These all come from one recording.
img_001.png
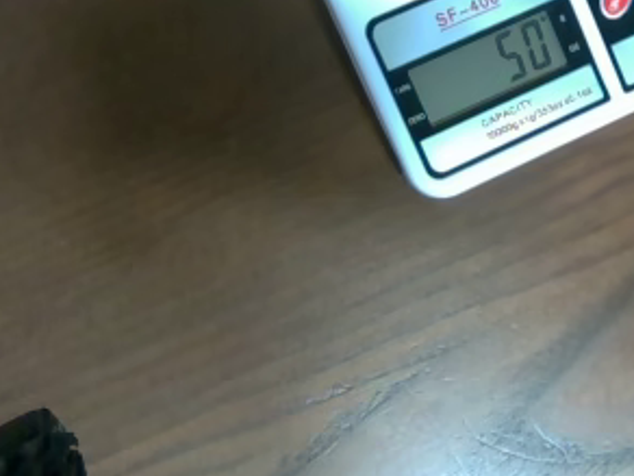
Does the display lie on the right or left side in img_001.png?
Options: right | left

right

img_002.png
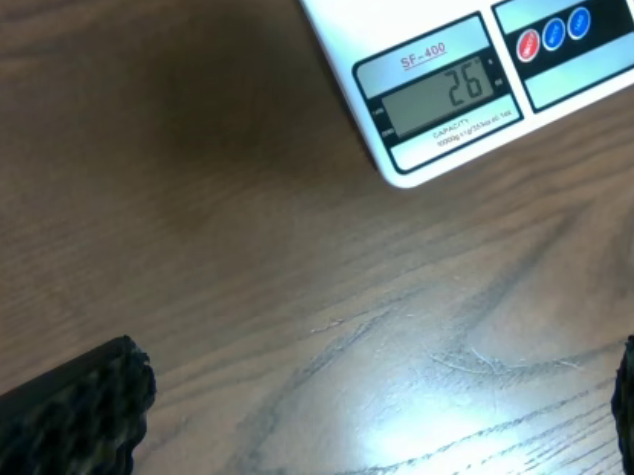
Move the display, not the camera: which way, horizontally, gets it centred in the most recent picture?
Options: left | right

left

